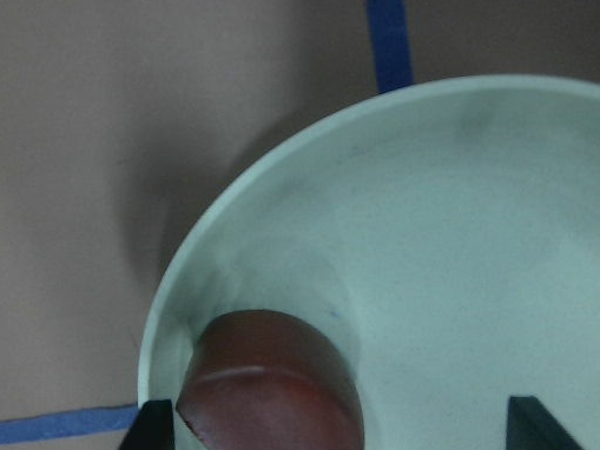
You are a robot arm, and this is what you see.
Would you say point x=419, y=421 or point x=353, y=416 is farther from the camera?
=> I'd go with point x=419, y=421.
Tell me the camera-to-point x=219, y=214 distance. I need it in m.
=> Close to 0.144 meters.
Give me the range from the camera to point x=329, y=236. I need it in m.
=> I'd say 0.170 meters.
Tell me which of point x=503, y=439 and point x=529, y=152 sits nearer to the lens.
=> Point x=529, y=152 is closer.
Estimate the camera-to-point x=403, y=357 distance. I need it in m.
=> Somewhere near 0.186 meters.
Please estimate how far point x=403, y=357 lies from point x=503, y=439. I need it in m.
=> I get 0.051 meters.
